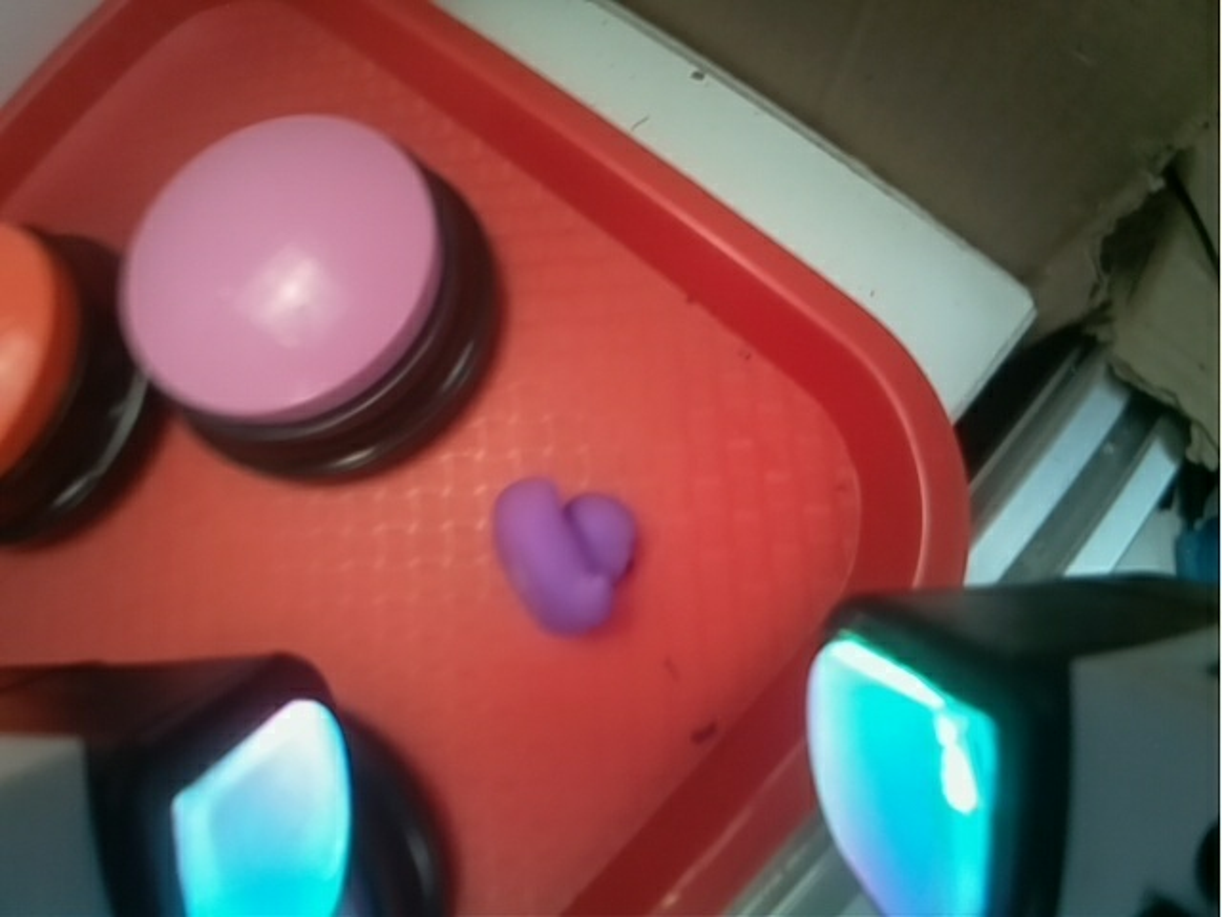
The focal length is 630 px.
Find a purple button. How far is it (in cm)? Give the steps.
Location: (281, 277)
Edges: (164, 391), (401, 153)
Apparent size = √((401 − 164)² + (391 − 153)²) = 336 px
True size ≈ 6.9 cm
Depth = focal length × true size ÷ apparent size = 630 × 6.9 ÷ 336 = 12.9 cm
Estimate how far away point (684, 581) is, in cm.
13.9
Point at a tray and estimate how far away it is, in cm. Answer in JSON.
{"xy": [613, 772], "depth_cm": 13.3}
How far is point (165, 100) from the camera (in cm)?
17.5
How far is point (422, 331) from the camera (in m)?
0.129
